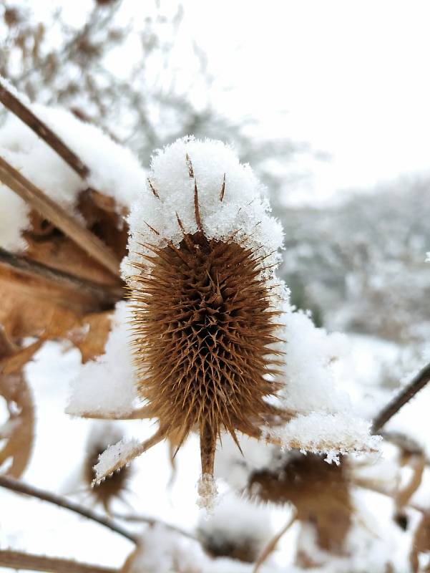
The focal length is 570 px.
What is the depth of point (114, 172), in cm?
21.5
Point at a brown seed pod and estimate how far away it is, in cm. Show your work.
Pixel: (205, 338)
Opposite edges: (197, 198), (212, 473)
Apparent span = √((212 − 197)² + (473 − 198)²) = 275 px
Real span ≈ 7.6 cm
Distance from the camera = focal length × real span / apparent span = 570 × 7.6 / 275 = 15.8 cm
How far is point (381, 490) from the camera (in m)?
0.210
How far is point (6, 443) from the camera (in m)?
0.218
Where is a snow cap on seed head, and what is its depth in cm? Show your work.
Pixel: (215, 200)
Opposite edges: (140, 198), (269, 206)
Apparent span = √((269 − 140)² + (206 − 198)²) = 129 px
Real span ≈ 3.2 cm
Distance from the camera = focal length × real span / apparent span = 570 × 3.2 / 129 = 14.1 cm
